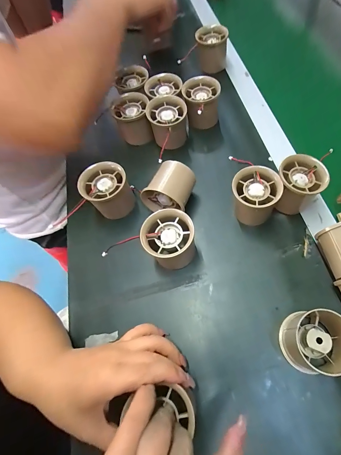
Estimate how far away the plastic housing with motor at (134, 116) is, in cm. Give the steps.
Edges: (128, 92), (135, 146)
True size ≈ 8.2 cm
Size in pixels = √((135 − 128)² + (146 − 92)²) = 54 px
Focal length ≈ 240 px
Depth = focal length × true size / size in pixels = 240 × 8.2 / 54 = 36.4 cm
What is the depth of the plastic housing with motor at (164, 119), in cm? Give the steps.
Edges: (167, 95), (167, 150)
True size ≈ 7.9 cm
Size in pixels = 150 − 95 = 55 px
Depth = focal length × true size / size in pixels = 240 × 7.9 / 55 = 34.5 cm
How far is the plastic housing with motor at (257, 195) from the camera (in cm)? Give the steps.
Edges: (254, 165), (254, 226)
True size ≈ 7.4 cm
Size in pixels = 226 − 165 = 61 px
Depth = focal length × true size / size in pixels = 240 × 7.4 / 61 = 29.1 cm
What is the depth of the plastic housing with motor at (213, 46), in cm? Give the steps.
Edges: (212, 25), (212, 74)
True size ≈ 8.8 cm
Size in pixels = 74 − 25 = 49 px
Depth = focal length × true size / size in pixels = 240 × 8.8 / 49 = 43.1 cm
